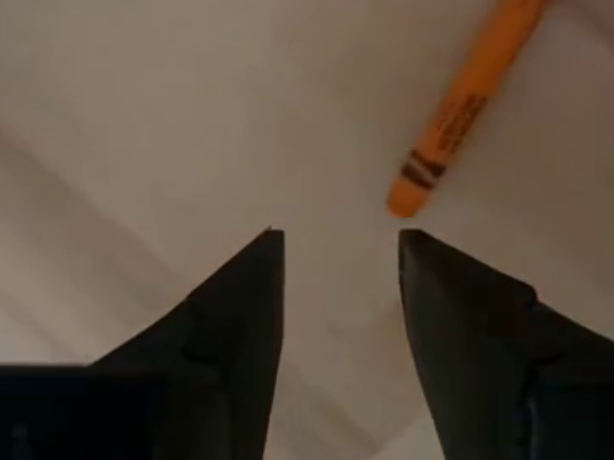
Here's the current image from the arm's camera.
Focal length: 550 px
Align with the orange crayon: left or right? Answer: right
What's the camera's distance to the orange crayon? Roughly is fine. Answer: about 5 in
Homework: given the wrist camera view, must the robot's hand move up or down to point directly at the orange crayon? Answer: up
